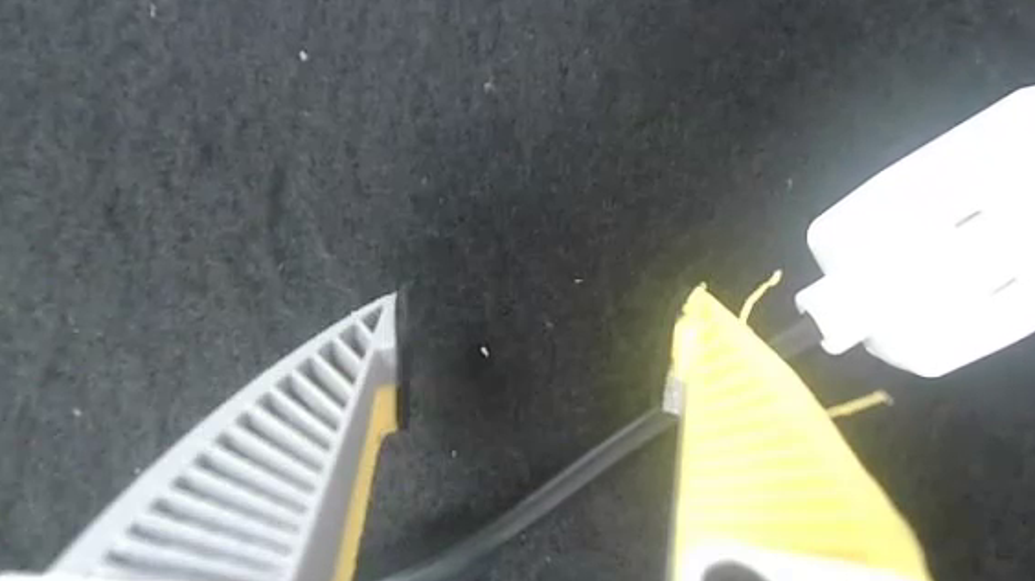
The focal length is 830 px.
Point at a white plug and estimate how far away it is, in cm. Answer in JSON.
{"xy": [967, 247], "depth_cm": 13.0}
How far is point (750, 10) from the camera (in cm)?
14.6
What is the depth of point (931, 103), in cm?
14.8
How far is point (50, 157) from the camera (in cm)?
13.5
